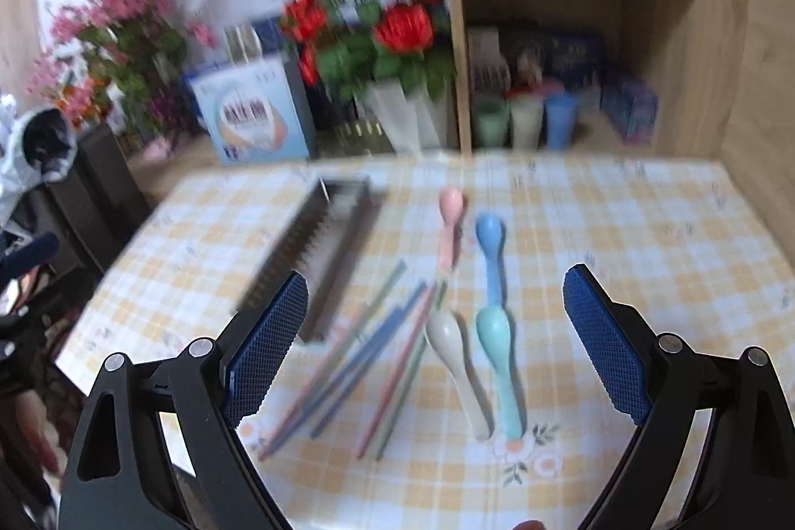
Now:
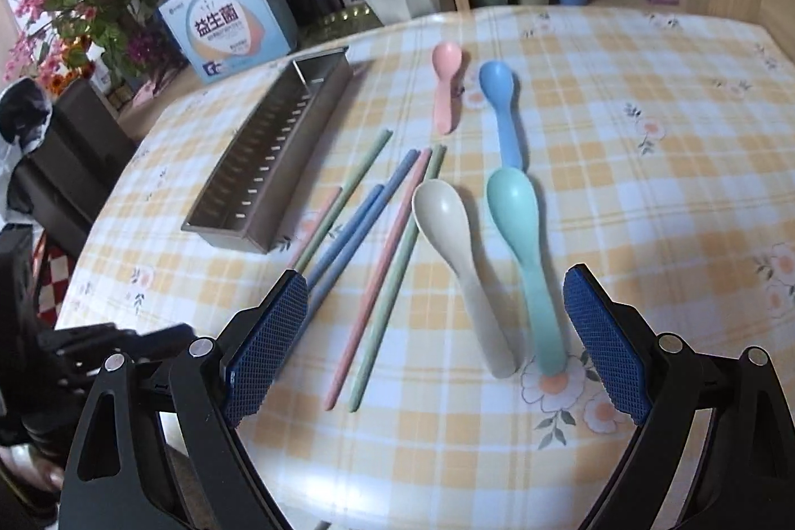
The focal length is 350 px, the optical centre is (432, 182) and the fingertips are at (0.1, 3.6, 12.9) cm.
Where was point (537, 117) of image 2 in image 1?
[516, 262]
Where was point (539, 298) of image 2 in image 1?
[506, 393]
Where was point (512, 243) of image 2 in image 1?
[491, 356]
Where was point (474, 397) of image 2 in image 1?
[461, 453]
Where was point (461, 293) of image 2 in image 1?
[455, 385]
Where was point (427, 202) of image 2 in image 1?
[434, 326]
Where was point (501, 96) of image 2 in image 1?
[491, 244]
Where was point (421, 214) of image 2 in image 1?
[429, 333]
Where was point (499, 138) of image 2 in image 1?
[487, 280]
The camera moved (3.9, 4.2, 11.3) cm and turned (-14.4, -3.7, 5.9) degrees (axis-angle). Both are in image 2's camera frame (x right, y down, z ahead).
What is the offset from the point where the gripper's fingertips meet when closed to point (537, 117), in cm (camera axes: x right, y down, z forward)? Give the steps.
In image 1: (516, 262)
Lens distortion: too large to triangulate
Depth by eye ≈ 31.4 cm
Right of the camera ≈ 9.9 cm
Down from the camera ≈ -6.2 cm
Offset = (right, down, depth) - fingertips = (9.9, -6.2, 31.4) - (0.1, 3.6, 12.9) = (9.8, -9.8, 18.5) cm
Between the fingers? no
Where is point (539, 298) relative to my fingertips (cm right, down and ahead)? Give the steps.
In image 1: (506, 393)
Lens distortion: too large to triangulate
Depth by eye ≈ 19.1 cm
Right of the camera ≈ 6.3 cm
Down from the camera ≈ 6.8 cm
Offset = (right, down, depth) - fingertips = (6.3, 6.8, 19.1) - (0.1, 3.6, 12.9) = (6.2, 3.2, 6.2) cm
Between the fingers? no
